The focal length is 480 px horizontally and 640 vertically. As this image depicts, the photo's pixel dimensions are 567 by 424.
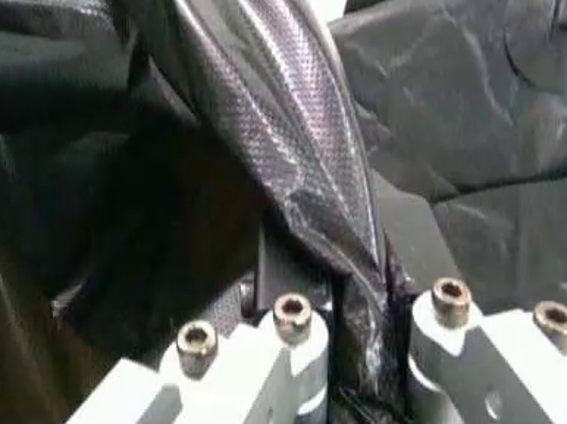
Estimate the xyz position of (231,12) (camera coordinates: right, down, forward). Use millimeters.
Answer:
(-12, -35, 112)

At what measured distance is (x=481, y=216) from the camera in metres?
0.295

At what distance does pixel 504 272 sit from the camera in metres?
0.297

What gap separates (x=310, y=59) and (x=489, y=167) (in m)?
0.216

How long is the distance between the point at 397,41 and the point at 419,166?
0.204 ft

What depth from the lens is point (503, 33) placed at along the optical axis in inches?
11.07

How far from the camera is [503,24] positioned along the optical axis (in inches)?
11.05

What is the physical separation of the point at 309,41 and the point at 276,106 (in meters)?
0.014

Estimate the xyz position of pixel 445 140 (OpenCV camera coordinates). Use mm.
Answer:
(100, -33, 294)

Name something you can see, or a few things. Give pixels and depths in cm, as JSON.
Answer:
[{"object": "garbage bag", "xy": [241, 68], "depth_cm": 10.9}]

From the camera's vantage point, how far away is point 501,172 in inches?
11.38

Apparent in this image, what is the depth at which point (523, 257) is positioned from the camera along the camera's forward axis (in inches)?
11.60

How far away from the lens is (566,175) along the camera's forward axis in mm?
284

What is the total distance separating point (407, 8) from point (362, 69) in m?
0.041

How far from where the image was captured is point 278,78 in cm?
10.8
